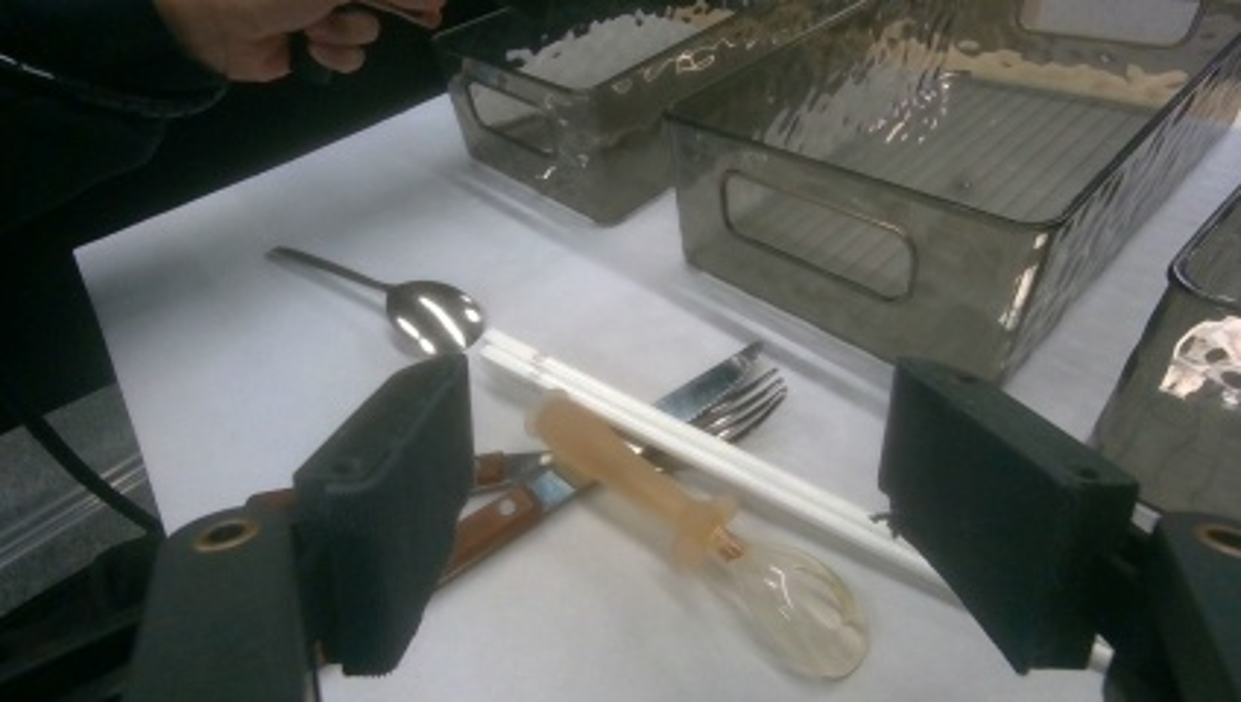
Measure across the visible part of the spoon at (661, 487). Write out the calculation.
Physical span ≈ 12.8 cm
Edges: (553, 392), (858, 661)
Span in pixels = sqrt((858 - 553)^2 + (661 - 392)^2) = 407 px
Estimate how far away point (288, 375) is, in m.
0.299
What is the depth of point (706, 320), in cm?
28.1
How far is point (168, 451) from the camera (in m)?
0.274
